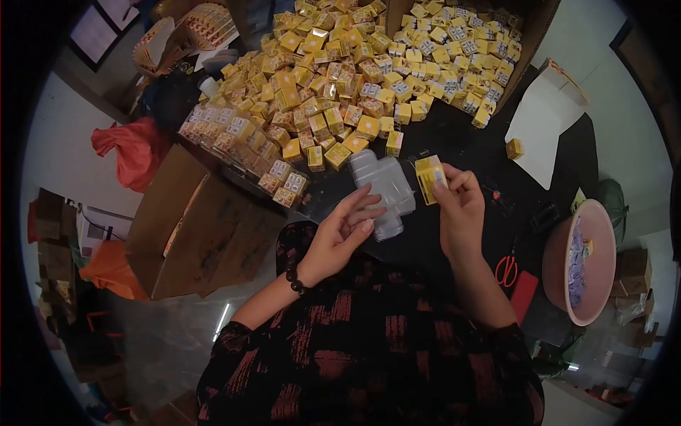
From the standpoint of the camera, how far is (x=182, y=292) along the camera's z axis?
53.2cm

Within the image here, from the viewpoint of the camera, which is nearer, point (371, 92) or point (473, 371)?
point (473, 371)

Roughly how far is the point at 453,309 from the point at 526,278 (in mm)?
369

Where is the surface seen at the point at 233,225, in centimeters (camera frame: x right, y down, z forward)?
(-42.5, 4.6, 68.0)

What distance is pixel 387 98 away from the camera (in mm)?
469

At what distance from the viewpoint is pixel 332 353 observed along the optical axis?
0.218 metres

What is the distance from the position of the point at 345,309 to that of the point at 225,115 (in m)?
0.438

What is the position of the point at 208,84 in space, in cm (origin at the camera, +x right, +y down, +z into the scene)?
(-50.2, -43.5, 52.5)

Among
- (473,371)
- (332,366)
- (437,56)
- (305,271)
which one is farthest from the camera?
(437,56)

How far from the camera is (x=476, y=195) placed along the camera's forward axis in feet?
0.839

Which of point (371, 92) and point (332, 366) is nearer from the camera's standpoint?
point (332, 366)

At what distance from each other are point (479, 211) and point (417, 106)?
14.83 inches

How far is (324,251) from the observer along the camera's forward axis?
11.49 inches

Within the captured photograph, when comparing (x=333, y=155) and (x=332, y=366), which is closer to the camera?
(x=332, y=366)

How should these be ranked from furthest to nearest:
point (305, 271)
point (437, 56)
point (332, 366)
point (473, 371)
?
point (437, 56)
point (305, 271)
point (332, 366)
point (473, 371)

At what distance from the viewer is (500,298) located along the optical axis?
26.7 cm

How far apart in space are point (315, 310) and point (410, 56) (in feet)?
2.003

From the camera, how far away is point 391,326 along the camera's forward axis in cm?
24.1

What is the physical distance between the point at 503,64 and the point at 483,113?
0.190m

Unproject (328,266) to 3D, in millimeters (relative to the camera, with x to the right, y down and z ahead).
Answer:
(-36, 74, 291)

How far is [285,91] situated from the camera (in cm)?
43.4

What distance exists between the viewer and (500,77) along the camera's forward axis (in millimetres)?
437

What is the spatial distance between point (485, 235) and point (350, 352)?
42.5 cm
